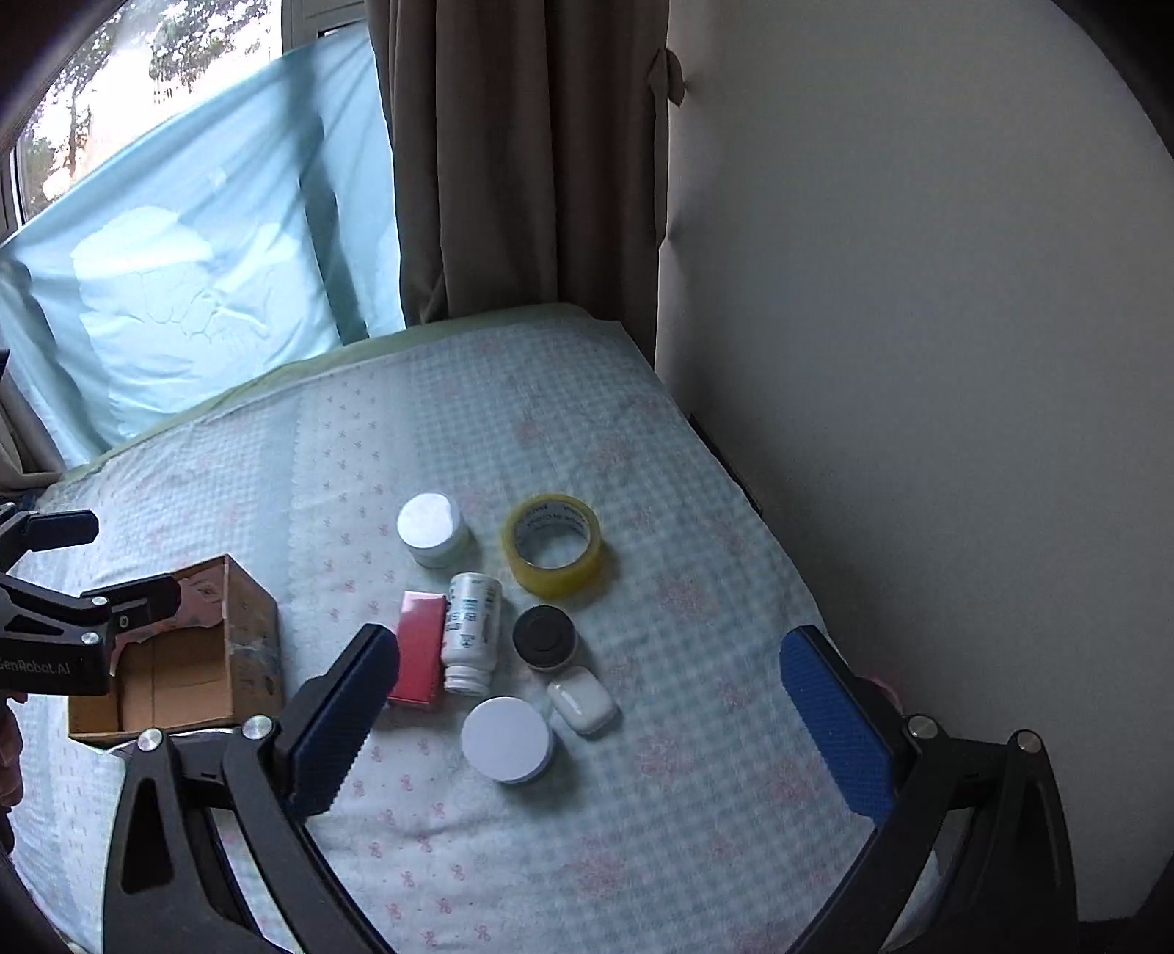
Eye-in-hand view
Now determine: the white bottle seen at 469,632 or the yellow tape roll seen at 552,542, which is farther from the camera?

the yellow tape roll

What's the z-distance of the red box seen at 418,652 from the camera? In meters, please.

approx. 0.360 m

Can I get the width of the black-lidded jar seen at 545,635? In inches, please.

approx. 2.3 in

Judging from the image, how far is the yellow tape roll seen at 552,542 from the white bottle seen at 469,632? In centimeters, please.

approx. 14.0 cm

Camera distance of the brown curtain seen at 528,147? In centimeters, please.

approx. 56.4 cm

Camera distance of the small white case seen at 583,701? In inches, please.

approx. 14.1 in

